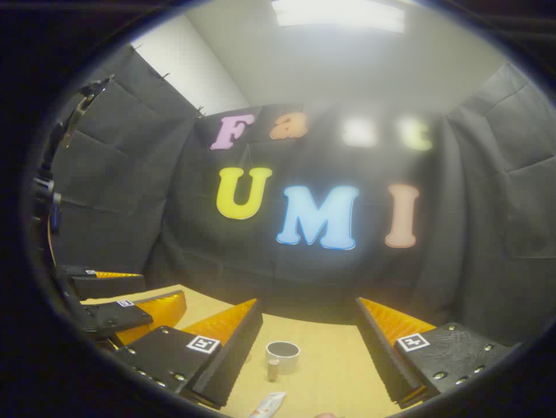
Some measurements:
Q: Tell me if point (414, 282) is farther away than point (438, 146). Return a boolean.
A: false
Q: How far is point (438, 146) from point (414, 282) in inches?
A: 35.5 inches
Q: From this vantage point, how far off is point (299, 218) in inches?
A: 34.2 inches
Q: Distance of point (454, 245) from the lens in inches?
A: 22.4 inches
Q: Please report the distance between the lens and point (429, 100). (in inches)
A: 49.0 inches
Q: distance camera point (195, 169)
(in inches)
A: 46.2 inches
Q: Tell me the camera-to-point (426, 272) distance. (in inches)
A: 23.2 inches
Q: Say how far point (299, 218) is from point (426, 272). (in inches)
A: 26.8 inches
